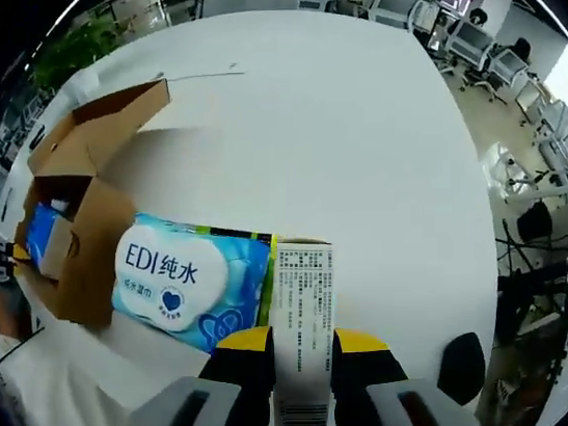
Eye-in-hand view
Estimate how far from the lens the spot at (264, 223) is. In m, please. Maybe 0.229 meters.
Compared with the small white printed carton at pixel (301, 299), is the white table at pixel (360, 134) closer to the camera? No.
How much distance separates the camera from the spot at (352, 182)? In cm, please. I'd estimate 24.5 centimeters.
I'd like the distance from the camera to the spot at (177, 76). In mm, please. 381 millimeters from the camera.
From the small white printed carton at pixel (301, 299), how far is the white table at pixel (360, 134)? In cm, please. approx 25.7 centimeters
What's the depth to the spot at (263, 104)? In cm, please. Roughly 30.9 centimeters from the viewpoint.
